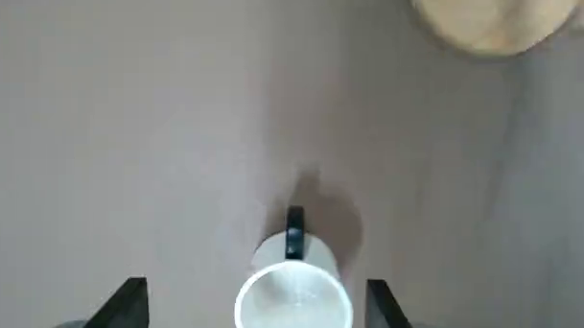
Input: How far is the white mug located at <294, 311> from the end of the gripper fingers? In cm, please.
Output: 21.8
